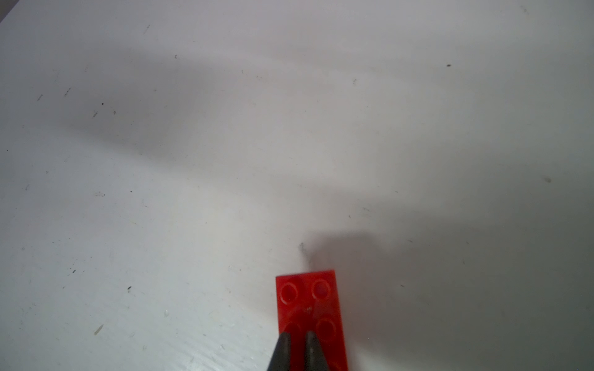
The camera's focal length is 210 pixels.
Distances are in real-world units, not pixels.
1. how far away is the spot at pixel (60, 348) from the spot at pixel (303, 221)
Write numbers in words.
Twenty centimetres.
2. Depth difference? the spot at pixel (334, 227) vs. the spot at pixel (294, 341). Write numbers in words.
Five centimetres.
3. The spot at pixel (60, 348) and the spot at pixel (448, 279): which of them is farther from the lens?
The spot at pixel (60, 348).
